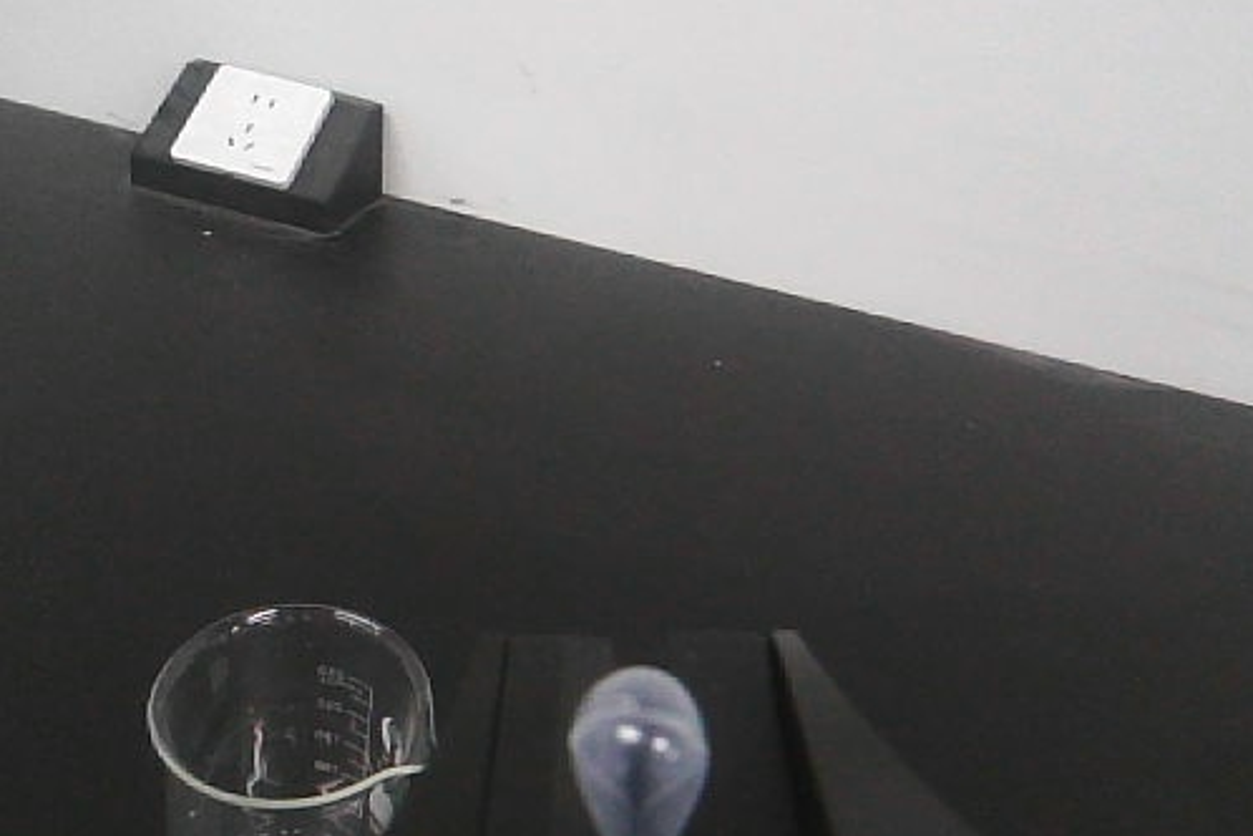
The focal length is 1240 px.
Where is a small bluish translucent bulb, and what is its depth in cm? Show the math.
Pixel: (640, 749)
Opposite edges: (583, 801), (707, 759)
Apparent span = sqrt((707 - 583)^2 + (801 - 759)^2) = 131 px
Real span ≈ 1.0 cm
Distance from the camera = focal length * real span / apparent span = 1240 * 1.0 / 131 = 9.5 cm
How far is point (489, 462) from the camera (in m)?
0.636
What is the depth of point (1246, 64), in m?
0.727
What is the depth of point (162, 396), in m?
0.638
